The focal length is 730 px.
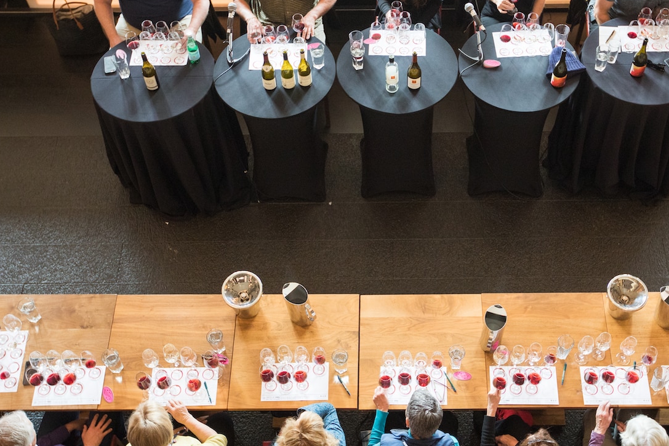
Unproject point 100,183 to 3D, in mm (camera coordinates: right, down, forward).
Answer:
(-1644, -281, 5286)

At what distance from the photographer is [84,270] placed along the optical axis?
15.9 ft

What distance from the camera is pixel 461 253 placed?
187 inches

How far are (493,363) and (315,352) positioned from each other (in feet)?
2.92

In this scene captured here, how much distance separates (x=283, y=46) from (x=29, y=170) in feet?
6.94

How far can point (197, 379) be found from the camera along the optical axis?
11.9 feet

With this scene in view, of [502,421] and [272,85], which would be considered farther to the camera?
[272,85]

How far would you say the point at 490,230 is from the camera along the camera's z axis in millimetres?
4841

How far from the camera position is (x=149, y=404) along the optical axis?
3.18 m

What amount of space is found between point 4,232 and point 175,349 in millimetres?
2025

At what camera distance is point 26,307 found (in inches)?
152

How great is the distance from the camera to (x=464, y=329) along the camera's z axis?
145 inches

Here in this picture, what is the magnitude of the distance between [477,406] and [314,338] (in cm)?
88

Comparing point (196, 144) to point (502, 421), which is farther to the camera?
point (196, 144)

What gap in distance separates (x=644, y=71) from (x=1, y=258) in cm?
427

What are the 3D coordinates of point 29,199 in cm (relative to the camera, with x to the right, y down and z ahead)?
(-211, -17, 523)

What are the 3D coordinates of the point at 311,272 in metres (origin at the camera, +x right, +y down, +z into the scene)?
(-0.14, 0.32, 4.75)

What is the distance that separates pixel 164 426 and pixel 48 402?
843 millimetres

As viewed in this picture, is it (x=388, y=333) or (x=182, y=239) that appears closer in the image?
(x=388, y=333)

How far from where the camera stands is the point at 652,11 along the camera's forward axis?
15.8 feet

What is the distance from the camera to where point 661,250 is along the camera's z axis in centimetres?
465
